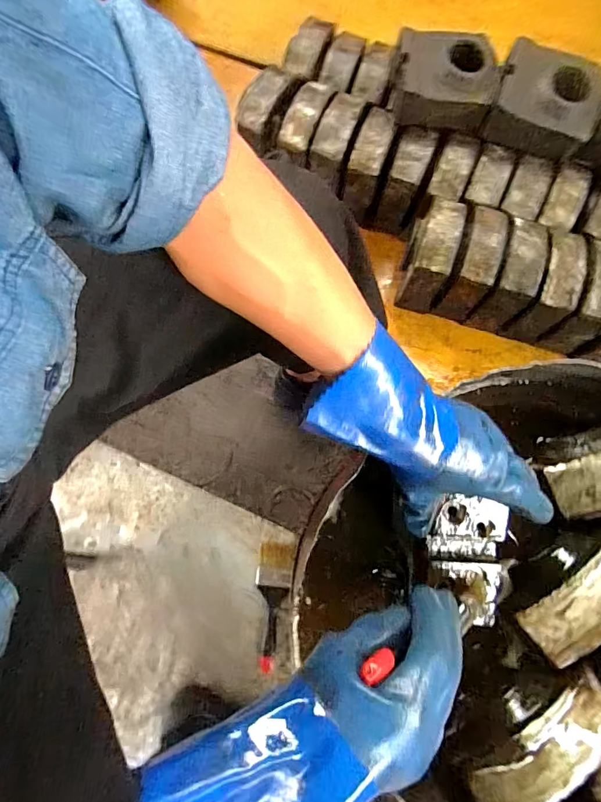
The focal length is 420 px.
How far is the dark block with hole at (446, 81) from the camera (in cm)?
81.3
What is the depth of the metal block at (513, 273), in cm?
83.1
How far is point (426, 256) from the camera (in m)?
0.806
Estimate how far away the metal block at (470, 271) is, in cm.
84.1
